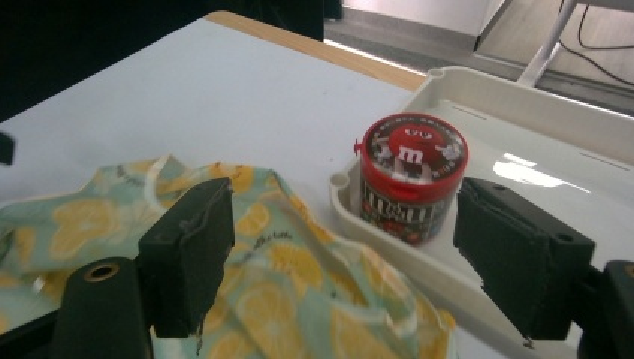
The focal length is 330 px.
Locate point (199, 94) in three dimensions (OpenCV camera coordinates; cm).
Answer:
(-13.7, -10.1, 38.3)

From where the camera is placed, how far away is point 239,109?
35.9 cm

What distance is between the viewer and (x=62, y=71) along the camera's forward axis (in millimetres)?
944

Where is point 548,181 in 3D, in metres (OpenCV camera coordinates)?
(0.192, 0.001, 0.265)

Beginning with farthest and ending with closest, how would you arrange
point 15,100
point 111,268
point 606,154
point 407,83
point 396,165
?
point 15,100, point 407,83, point 606,154, point 396,165, point 111,268

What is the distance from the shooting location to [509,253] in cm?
7.5

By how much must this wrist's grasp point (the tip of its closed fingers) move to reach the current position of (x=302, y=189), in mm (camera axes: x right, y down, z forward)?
(-20, -1, 171)

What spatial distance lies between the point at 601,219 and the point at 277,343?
0.251 meters

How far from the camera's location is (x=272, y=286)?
17.9 centimetres

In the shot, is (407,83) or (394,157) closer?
(394,157)

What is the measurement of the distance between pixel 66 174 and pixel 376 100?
32.2cm

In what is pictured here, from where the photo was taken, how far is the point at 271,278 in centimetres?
18.0

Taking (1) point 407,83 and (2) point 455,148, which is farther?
(1) point 407,83

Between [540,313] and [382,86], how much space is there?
328 millimetres

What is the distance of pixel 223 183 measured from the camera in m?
0.090

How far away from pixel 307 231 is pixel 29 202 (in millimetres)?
194

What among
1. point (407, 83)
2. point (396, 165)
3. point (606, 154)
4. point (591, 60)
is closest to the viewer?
point (396, 165)

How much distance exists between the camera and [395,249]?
0.205 metres

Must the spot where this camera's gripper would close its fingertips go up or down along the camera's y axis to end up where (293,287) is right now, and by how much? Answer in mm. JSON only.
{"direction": "down", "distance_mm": 51}

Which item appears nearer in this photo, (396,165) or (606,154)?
(396,165)

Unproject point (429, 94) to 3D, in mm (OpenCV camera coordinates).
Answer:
(112, -84, 317)

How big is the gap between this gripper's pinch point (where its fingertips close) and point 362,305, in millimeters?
95

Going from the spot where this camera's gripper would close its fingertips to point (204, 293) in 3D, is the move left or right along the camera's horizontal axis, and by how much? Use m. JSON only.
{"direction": "left", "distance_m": 0.034}

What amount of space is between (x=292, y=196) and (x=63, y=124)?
0.307 meters

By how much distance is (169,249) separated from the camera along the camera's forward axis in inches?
2.48

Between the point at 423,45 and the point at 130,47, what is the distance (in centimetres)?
128.7

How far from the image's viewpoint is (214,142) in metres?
0.329
